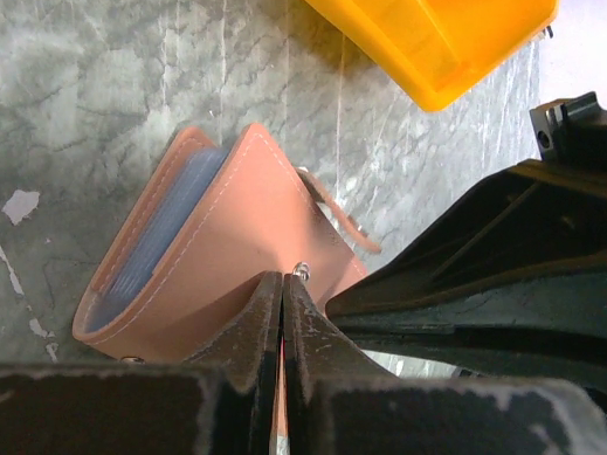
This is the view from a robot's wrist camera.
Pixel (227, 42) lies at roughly 156 mm from the camera.
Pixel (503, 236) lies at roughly 138 mm from the camera.
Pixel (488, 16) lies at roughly 209 mm from the camera.
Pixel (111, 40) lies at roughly 122 mm from the camera.
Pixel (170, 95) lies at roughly 139 mm from the camera.
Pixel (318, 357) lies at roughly 79 mm from the camera.
